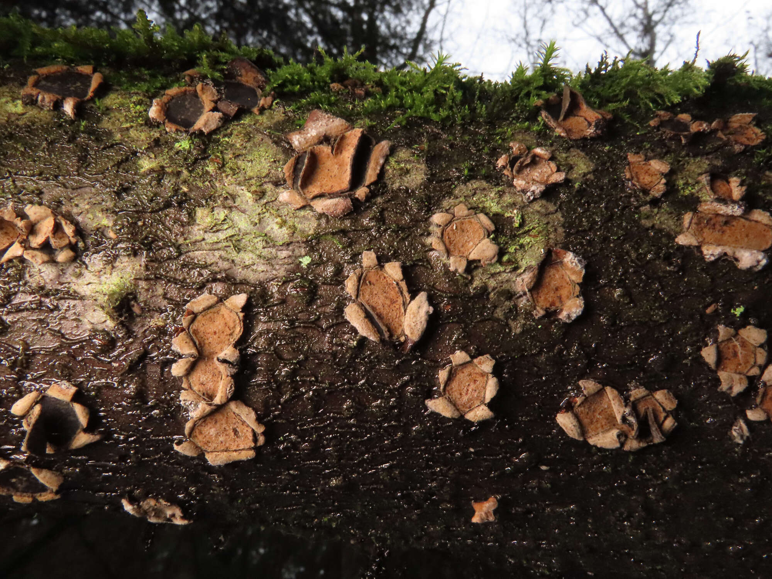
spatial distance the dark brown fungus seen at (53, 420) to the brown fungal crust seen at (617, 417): 8.3 cm.
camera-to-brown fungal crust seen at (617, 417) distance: 7.1 cm.
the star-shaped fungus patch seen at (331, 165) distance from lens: 6.9 cm.
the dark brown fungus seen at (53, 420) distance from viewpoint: 7.4 cm.
